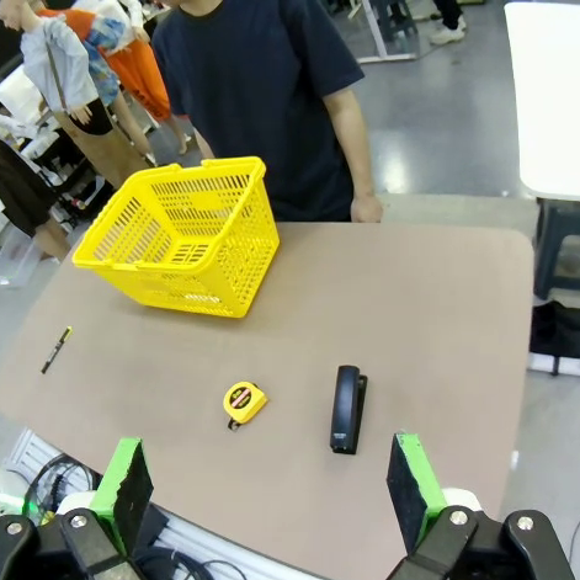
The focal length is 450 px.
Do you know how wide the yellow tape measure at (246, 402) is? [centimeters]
6.2
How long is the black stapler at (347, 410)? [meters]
0.120
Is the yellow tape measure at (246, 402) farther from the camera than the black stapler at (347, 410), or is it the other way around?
yellow tape measure
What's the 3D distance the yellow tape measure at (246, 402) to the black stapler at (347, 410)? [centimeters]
17.2
